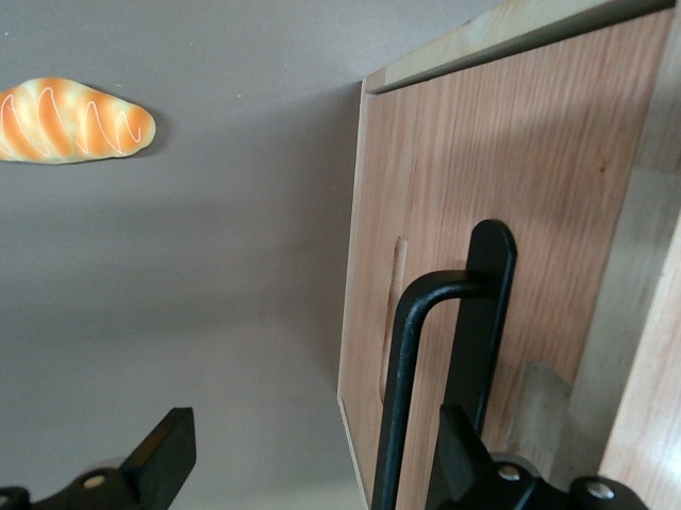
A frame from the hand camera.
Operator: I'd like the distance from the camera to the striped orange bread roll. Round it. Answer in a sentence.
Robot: It's roughly 31 centimetres from the lens.
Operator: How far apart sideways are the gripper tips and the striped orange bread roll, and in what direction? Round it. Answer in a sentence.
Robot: That's 20 centimetres to the left.
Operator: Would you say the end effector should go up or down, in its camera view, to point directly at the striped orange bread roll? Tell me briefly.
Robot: In the picture, up.
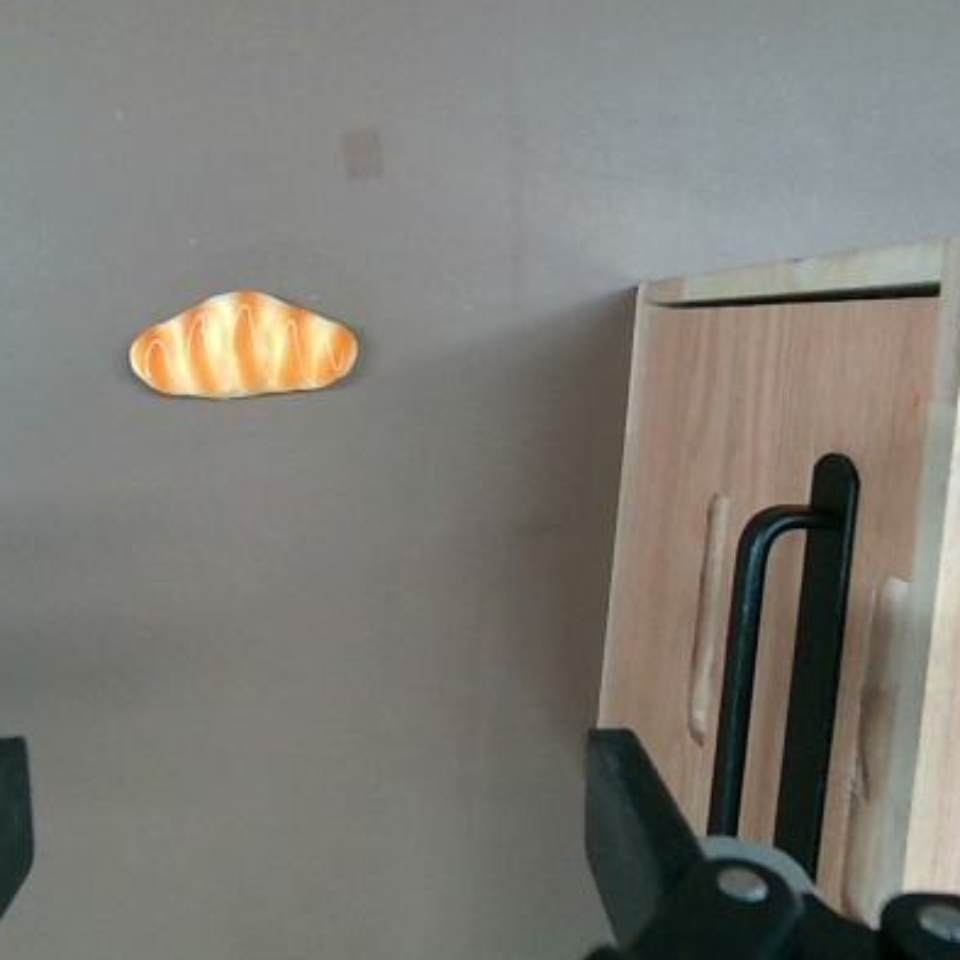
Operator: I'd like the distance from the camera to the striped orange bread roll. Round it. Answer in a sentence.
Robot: It's roughly 56 centimetres from the lens.
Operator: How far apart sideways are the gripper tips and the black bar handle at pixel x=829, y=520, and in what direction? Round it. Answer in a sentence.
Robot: That's 18 centimetres to the right.
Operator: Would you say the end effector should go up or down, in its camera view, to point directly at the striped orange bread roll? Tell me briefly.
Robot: In the picture, up.
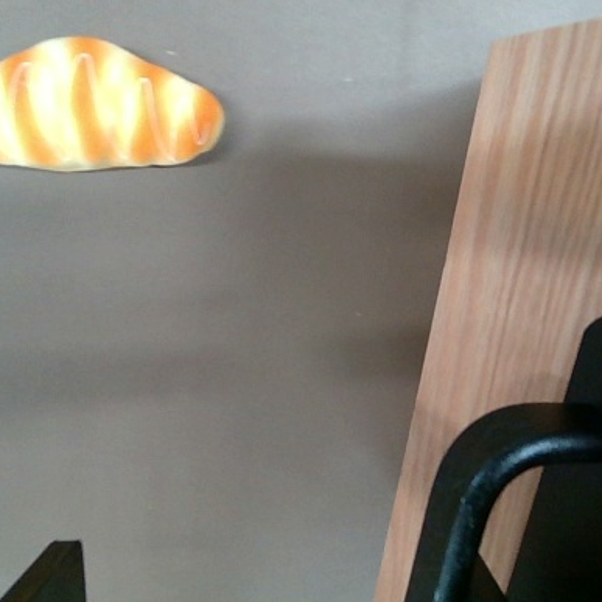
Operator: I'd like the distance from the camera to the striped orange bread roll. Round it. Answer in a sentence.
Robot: It's roughly 28 centimetres from the lens.
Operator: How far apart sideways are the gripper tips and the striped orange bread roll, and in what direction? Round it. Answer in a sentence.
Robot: That's 10 centimetres to the left.
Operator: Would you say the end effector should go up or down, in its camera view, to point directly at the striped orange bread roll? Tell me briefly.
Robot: In the picture, up.
